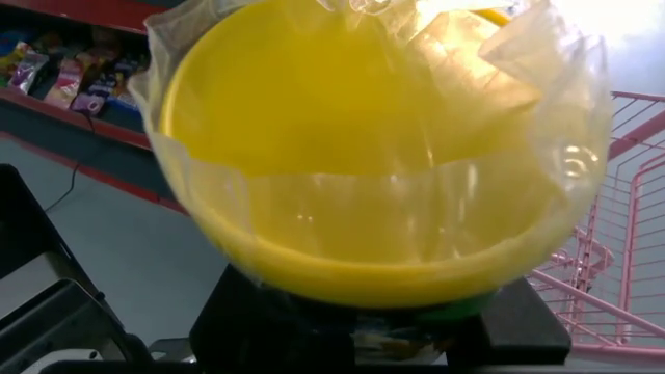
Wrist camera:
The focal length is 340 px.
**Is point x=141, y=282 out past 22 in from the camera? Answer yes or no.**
Yes

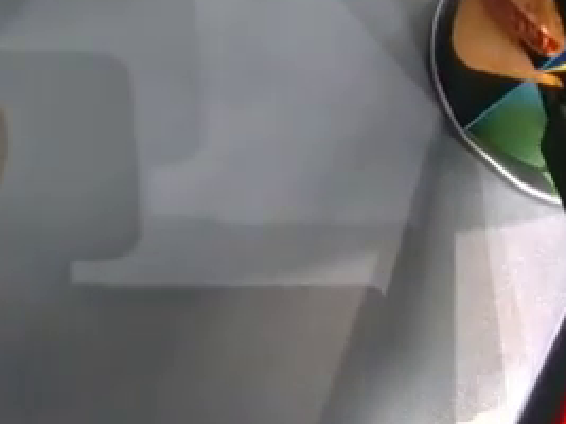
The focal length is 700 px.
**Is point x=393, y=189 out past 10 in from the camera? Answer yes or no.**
No

